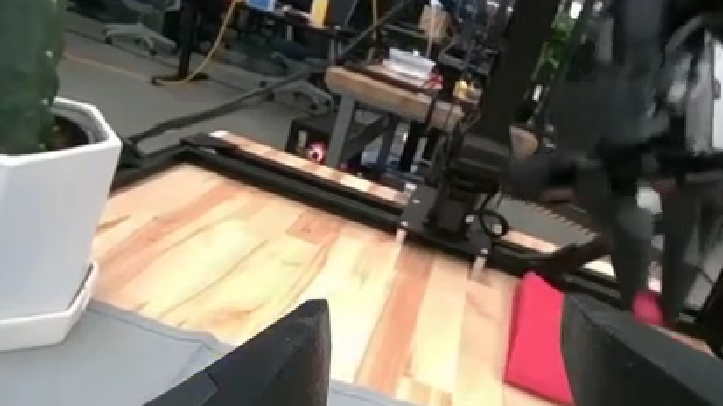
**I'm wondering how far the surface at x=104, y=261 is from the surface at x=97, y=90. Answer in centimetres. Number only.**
365.3

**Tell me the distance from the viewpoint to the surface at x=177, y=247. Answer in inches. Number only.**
21.9

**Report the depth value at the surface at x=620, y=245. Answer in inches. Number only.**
12.8

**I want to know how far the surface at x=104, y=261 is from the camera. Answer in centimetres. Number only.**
49.8

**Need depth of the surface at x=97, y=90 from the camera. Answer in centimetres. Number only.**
375.0

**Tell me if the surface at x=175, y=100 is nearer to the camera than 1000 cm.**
yes

